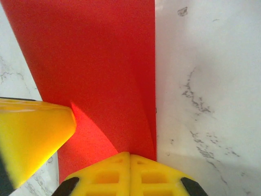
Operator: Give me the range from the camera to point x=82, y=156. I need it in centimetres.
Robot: 10.8
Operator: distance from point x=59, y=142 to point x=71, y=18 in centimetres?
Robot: 6.9
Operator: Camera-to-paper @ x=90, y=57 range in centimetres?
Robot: 8.8
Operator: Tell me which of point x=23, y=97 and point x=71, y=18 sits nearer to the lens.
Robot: point x=71, y=18
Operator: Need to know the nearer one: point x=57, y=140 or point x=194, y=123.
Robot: point x=194, y=123
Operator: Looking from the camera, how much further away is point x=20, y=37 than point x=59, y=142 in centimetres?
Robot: 3.4
